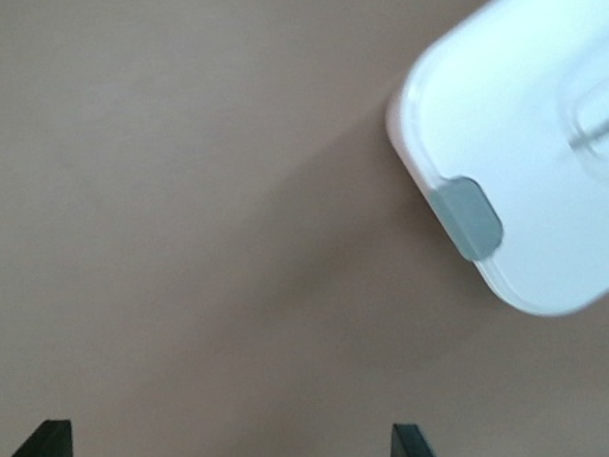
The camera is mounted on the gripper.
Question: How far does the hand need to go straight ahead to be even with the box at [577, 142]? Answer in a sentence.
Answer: In the pointing direction, the distance still to close between the jaws and the box at [577, 142] is 241 mm.

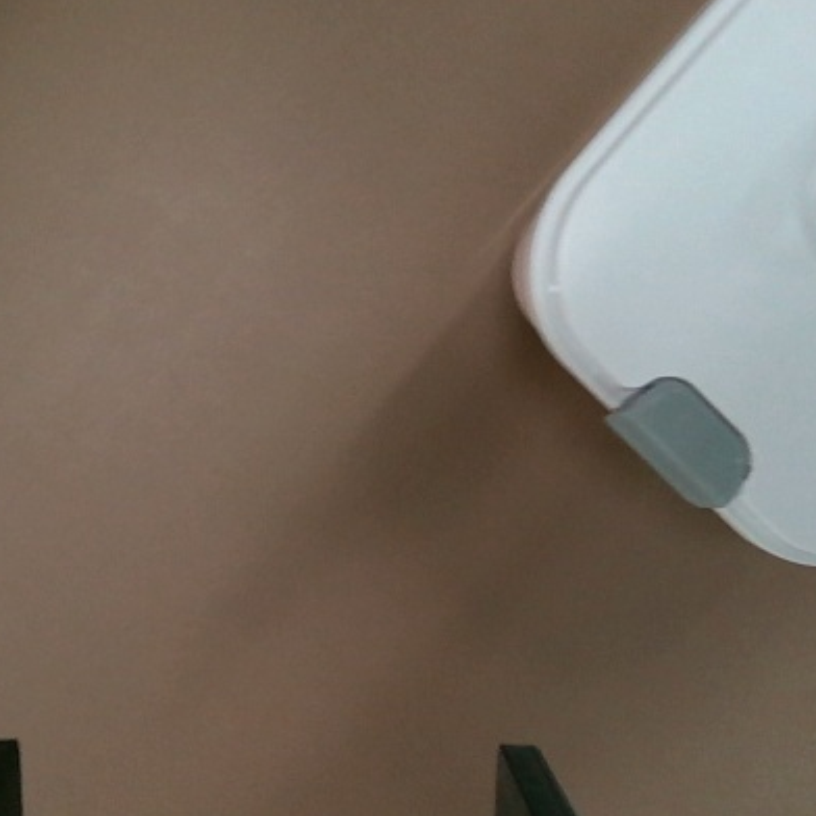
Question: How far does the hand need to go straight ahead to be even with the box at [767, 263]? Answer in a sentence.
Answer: In the pointing direction, the distance still to close between the jaws and the box at [767, 263] is 185 mm.

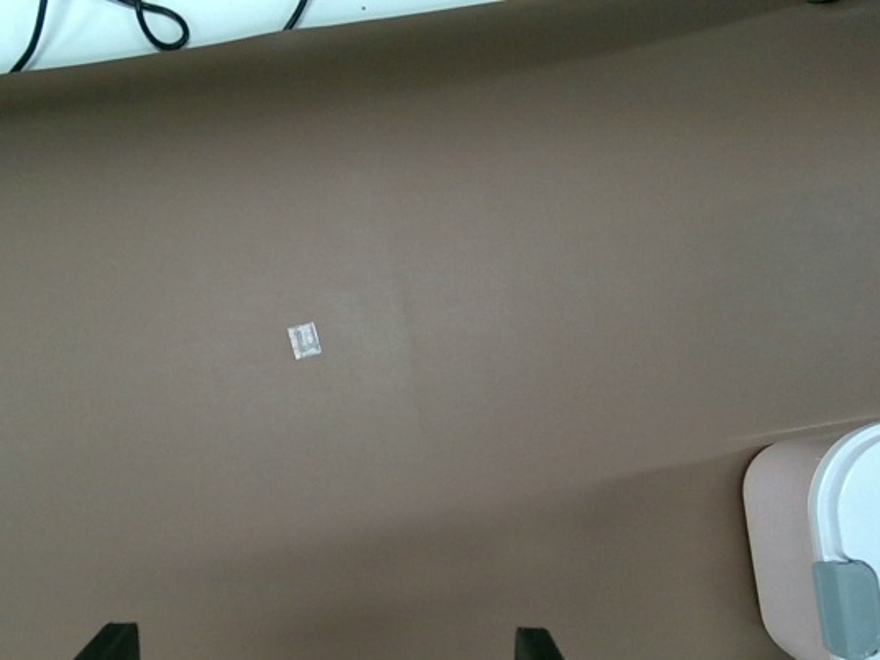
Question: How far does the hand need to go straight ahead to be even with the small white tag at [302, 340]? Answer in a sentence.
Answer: In the pointing direction, the distance still to close between the jaws and the small white tag at [302, 340] is 407 mm.

